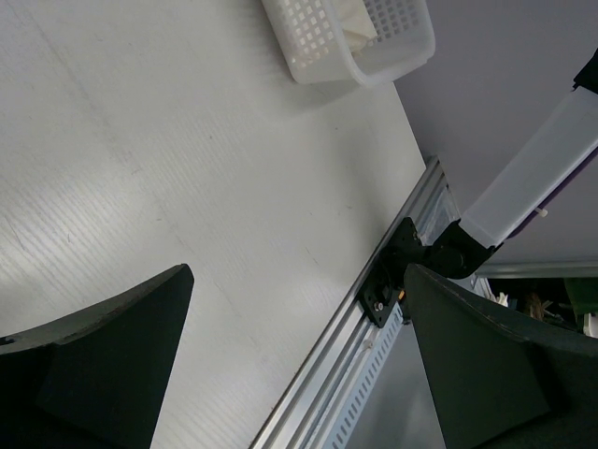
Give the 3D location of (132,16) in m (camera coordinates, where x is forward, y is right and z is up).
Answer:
(0.309, -0.144, 0.182)

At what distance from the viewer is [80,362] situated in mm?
76

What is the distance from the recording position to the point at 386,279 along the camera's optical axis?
545 mm

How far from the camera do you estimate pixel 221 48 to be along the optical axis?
14.88 inches

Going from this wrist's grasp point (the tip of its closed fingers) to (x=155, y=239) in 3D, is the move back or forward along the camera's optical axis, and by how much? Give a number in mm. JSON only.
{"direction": "forward", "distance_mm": 156}

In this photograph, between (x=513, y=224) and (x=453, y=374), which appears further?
(x=513, y=224)

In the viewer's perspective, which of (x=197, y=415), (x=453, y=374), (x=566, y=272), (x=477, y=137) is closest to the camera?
(x=453, y=374)

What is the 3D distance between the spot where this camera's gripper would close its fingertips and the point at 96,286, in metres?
0.192

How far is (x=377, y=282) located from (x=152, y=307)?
451 millimetres

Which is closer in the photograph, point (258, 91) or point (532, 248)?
point (258, 91)

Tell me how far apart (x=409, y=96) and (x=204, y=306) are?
1.915 feet

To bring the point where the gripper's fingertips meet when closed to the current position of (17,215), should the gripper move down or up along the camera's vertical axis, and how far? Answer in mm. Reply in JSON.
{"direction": "up", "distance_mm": 27}

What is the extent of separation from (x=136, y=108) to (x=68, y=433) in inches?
11.26

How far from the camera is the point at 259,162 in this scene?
1.315 feet

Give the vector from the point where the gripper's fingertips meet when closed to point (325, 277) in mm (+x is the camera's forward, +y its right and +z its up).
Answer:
(313, 32, -42)

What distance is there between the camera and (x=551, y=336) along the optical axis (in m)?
0.077

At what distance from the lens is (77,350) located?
75mm

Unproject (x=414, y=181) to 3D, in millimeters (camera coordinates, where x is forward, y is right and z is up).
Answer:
(685, 211, 92)

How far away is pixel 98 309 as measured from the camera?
3.79 inches

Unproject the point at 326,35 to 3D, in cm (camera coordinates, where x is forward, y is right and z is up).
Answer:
(39.9, 2.8, 21.4)

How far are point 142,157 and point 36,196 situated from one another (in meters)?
0.084

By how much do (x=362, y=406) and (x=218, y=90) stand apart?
42.8 cm

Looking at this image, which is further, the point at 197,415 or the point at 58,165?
the point at 197,415

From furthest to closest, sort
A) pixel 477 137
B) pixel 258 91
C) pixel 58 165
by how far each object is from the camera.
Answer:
pixel 477 137, pixel 258 91, pixel 58 165

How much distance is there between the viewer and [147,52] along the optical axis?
31.6 cm

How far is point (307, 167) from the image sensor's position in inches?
18.15

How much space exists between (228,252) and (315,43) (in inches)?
10.07
